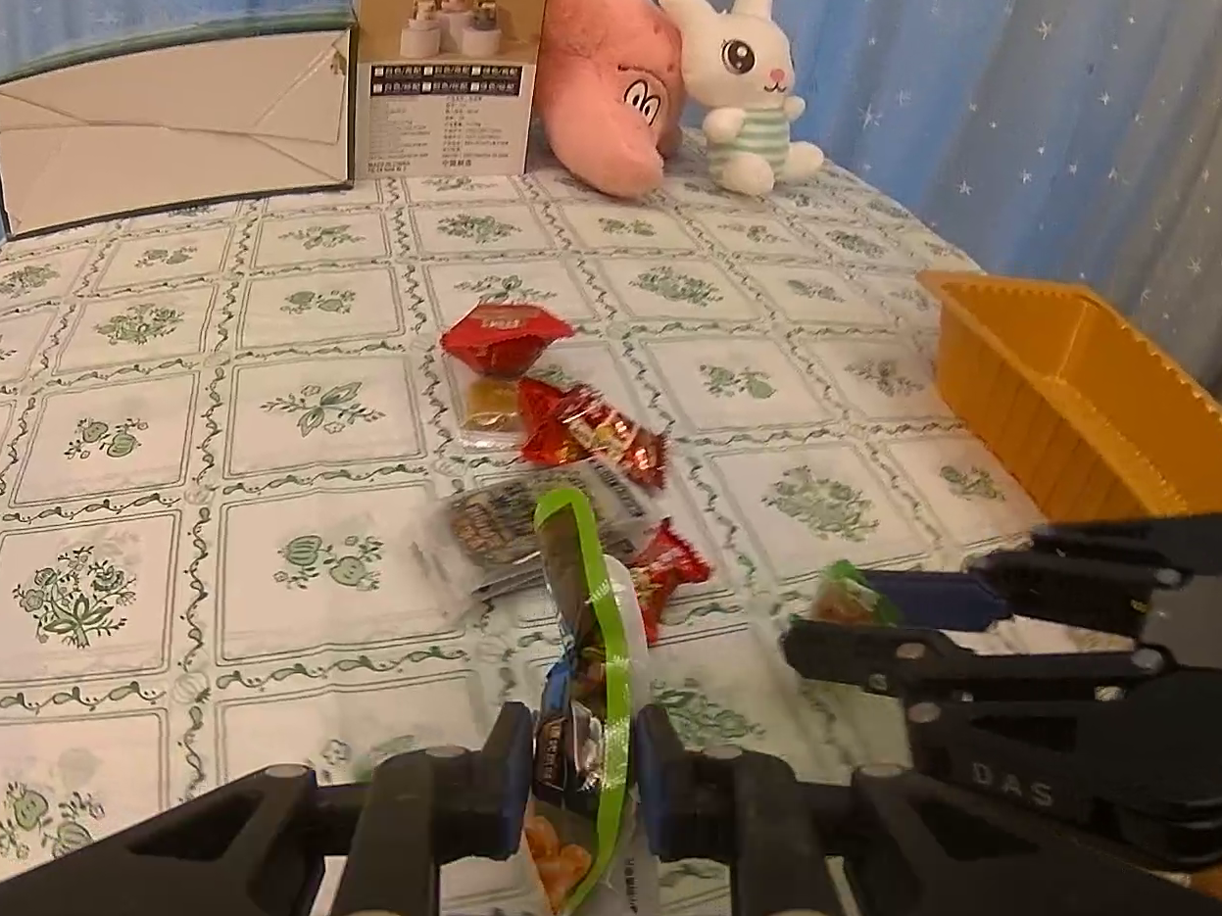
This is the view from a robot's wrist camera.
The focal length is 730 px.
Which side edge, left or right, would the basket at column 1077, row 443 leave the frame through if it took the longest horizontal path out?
left
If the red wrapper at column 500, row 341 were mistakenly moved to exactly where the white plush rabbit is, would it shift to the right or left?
right
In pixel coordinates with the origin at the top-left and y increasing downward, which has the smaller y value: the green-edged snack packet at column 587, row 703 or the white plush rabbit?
the white plush rabbit
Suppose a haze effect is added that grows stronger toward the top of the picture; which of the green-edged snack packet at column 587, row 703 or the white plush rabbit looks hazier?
the white plush rabbit
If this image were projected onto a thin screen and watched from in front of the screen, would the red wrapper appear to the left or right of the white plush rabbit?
left
